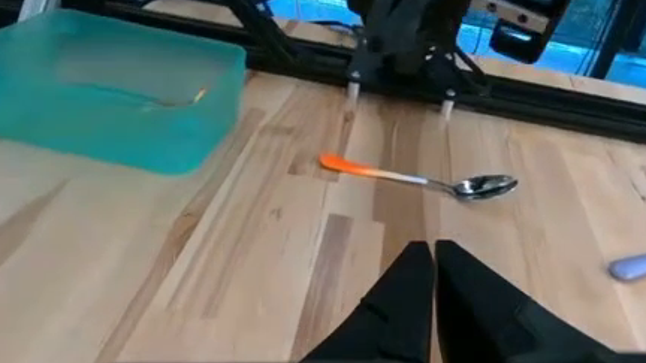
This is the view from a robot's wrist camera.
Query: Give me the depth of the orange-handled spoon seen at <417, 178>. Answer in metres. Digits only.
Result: 0.424
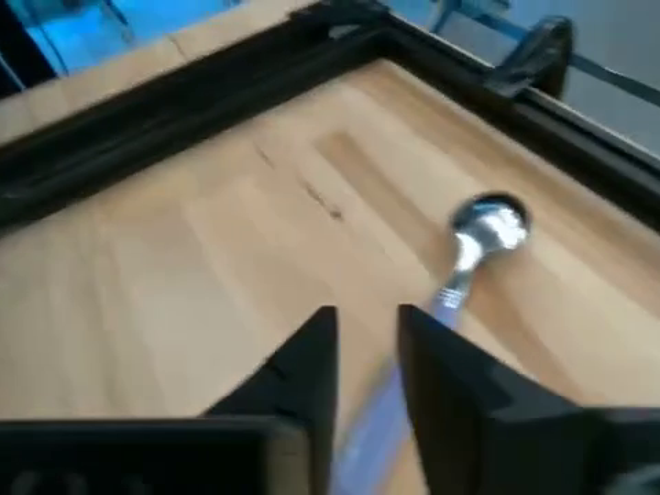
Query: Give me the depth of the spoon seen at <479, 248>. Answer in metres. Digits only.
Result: 0.201
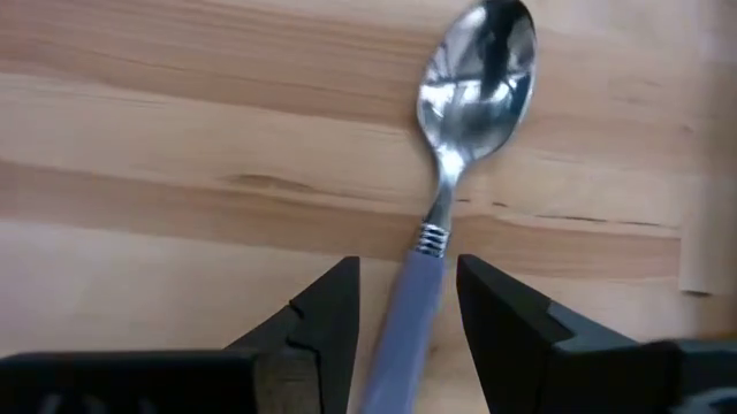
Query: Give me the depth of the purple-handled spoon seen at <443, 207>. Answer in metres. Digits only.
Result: 0.125
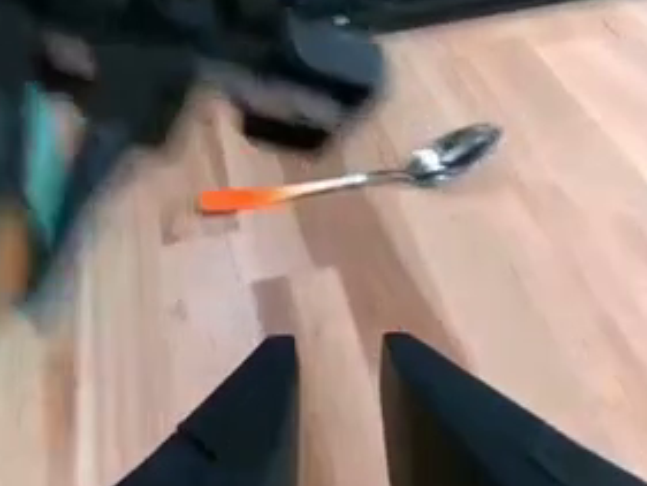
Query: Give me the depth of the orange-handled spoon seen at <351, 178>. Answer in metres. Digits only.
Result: 0.430
